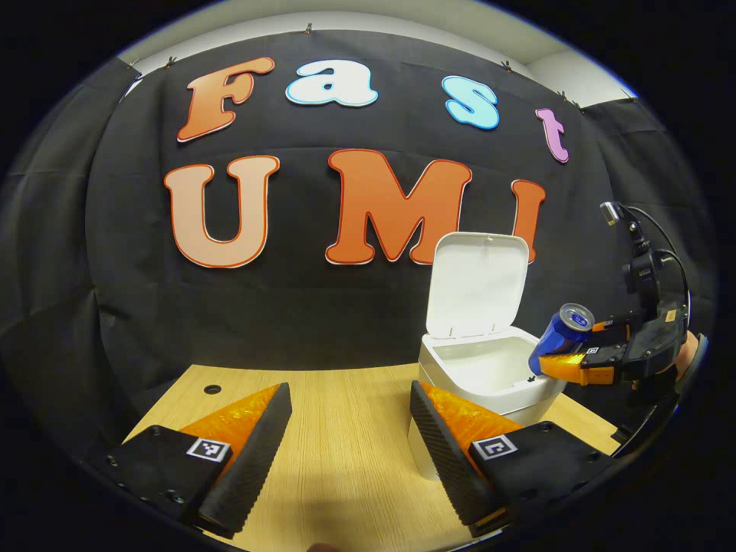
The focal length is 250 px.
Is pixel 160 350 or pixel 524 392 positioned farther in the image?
pixel 160 350

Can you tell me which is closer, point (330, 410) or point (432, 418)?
point (432, 418)

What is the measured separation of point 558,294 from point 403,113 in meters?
1.025

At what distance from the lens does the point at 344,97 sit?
1.576 ft

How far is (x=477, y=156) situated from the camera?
0.613 m

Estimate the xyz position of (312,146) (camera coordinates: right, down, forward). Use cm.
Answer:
(-12.7, -35.5, 50.8)

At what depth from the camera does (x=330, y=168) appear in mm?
535

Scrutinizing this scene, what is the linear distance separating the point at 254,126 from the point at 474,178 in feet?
2.058

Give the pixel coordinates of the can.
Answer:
(563, 333)

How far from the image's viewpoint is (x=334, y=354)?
69.6 centimetres

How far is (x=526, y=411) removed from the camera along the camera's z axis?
252 millimetres

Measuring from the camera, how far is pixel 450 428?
0.087 m

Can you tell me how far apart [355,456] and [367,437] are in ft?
0.230

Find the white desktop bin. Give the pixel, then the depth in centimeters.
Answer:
(494,376), 45.9 centimeters

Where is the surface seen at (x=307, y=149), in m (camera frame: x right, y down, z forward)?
(-0.138, -0.349, 0.507)

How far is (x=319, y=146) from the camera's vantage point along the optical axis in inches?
20.13

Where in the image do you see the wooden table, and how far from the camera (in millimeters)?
(340,460), 366 millimeters

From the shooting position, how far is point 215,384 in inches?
22.49

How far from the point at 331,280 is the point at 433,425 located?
0.547m

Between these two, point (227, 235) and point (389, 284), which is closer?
point (227, 235)
